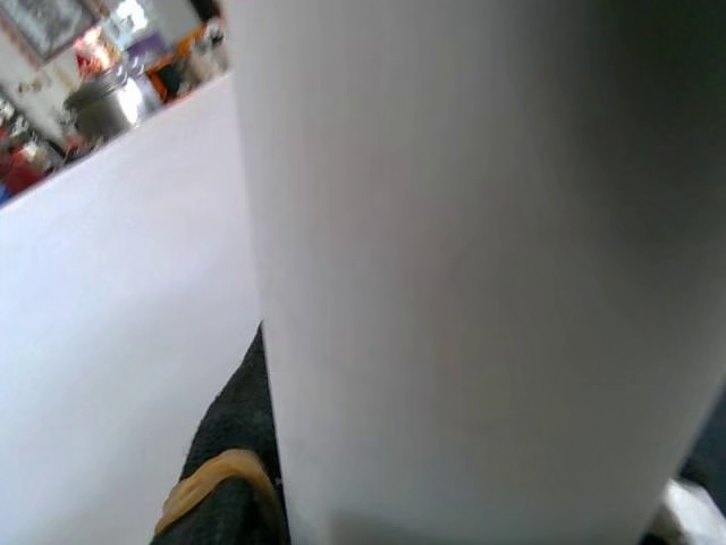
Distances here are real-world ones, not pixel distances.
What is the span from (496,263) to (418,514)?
0.134 feet

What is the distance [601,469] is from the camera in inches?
2.44

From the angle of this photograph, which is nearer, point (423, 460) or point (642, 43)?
point (642, 43)

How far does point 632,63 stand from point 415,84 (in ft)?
0.067

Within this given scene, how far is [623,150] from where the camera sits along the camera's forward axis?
0.046m

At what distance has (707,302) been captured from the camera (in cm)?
5.2

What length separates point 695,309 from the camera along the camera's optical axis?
0.052 meters

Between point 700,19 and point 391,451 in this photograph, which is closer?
point 700,19

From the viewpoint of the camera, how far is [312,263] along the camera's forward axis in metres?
0.055

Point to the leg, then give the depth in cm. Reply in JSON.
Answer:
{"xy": [454, 261], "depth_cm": 5.0}

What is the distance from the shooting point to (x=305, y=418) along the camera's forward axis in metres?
0.065

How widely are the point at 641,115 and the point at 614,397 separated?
33mm

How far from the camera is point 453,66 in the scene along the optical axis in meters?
0.044

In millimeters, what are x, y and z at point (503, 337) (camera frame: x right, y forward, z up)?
(16, 53, -8)

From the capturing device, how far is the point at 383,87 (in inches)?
1.79

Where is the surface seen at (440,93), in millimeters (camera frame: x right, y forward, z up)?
(7, 45, 17)

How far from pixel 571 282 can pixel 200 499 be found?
0.054 m

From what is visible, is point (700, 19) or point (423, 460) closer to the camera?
point (700, 19)
